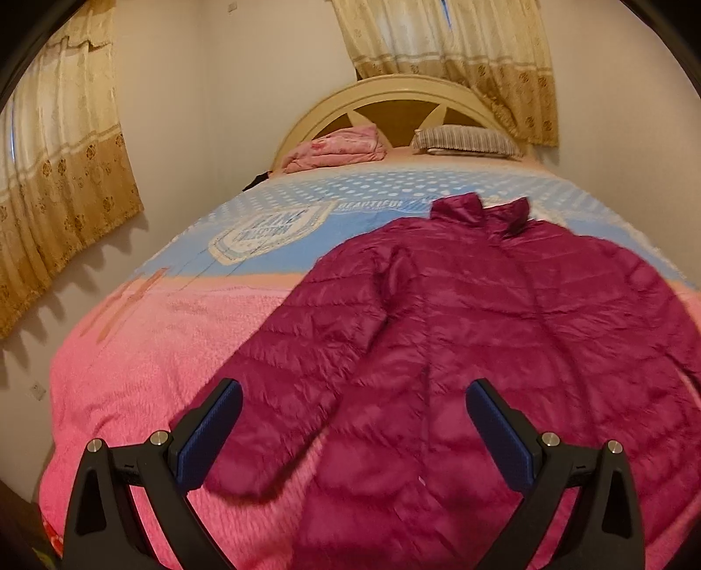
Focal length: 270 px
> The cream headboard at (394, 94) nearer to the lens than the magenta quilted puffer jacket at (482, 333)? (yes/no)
no
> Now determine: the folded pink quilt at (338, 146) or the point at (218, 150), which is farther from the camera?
the point at (218, 150)
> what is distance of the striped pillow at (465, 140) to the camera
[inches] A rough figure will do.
approximately 46 inches
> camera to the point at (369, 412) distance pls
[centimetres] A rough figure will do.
approximately 19 centimetres
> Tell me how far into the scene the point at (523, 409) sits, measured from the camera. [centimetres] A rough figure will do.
approximately 17 centimetres
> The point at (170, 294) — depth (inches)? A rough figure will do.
approximately 17 inches
